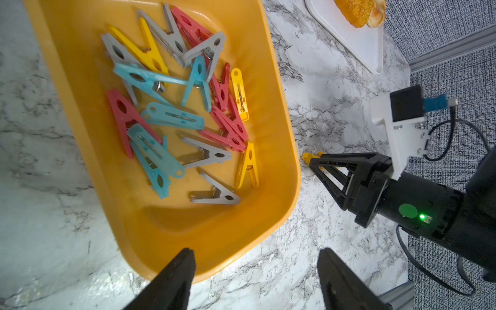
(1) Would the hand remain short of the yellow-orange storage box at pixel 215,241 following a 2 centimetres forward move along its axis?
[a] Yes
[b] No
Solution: [a] Yes
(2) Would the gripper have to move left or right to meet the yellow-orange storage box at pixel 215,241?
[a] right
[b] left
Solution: [b] left
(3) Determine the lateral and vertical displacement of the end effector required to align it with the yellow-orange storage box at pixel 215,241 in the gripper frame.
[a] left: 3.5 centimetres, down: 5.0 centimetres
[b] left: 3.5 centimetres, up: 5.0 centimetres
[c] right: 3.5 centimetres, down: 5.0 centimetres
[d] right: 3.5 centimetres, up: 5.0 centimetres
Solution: [a] left: 3.5 centimetres, down: 5.0 centimetres
